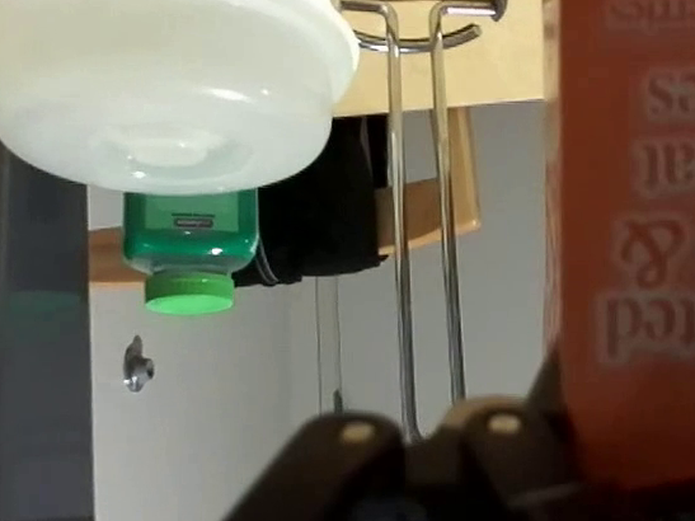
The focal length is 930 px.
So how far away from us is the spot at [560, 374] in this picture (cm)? approximately 12cm
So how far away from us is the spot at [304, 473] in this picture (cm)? approximately 11cm
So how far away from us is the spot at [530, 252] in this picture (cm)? approximately 216cm
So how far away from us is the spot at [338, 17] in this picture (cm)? approximately 51cm
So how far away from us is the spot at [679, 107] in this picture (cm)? approximately 12cm
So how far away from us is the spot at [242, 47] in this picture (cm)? approximately 48cm
